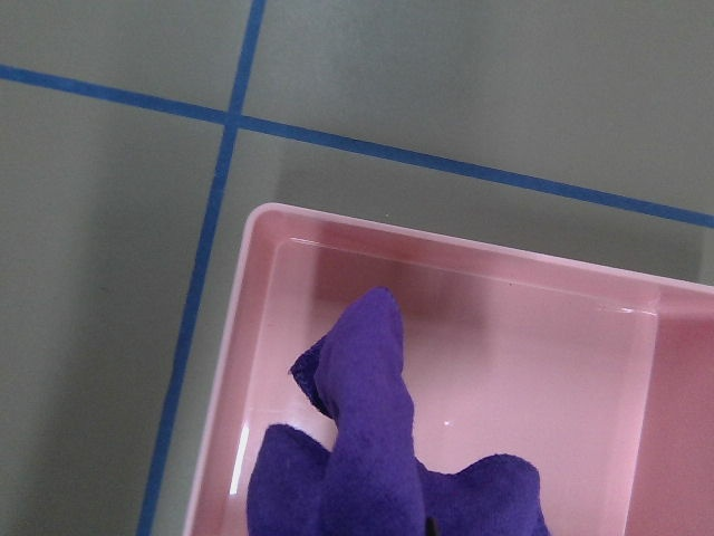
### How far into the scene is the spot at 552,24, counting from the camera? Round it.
0.41 metres

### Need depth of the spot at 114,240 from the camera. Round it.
0.37 metres

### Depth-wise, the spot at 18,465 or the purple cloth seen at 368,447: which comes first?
The purple cloth seen at 368,447

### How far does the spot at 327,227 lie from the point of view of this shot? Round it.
0.31 metres

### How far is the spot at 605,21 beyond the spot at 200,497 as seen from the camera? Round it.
0.13 metres

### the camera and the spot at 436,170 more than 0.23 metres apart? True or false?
True

